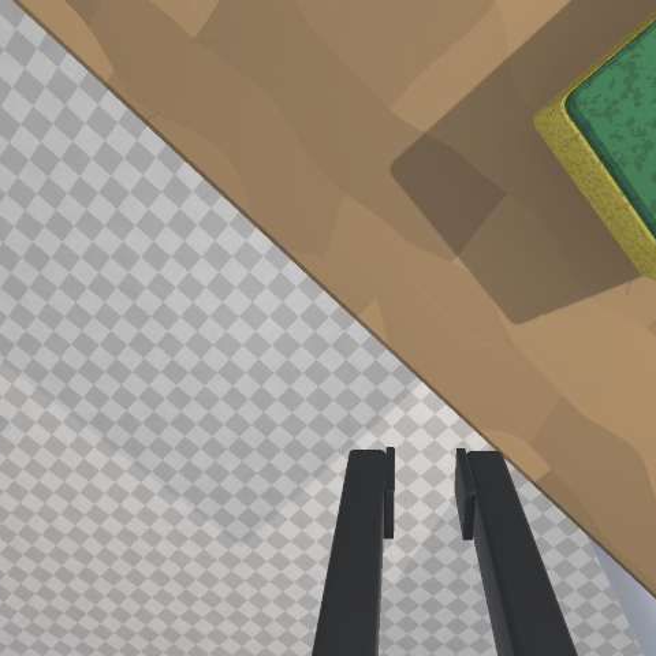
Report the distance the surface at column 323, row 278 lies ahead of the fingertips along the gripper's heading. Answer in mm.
46 mm

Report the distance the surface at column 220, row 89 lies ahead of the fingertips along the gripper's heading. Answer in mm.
47 mm

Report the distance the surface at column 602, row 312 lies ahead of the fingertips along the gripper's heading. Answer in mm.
43 mm

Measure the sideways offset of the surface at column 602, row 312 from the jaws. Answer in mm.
right 58 mm

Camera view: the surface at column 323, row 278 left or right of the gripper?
left

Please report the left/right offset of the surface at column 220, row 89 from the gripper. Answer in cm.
left 5.9 cm

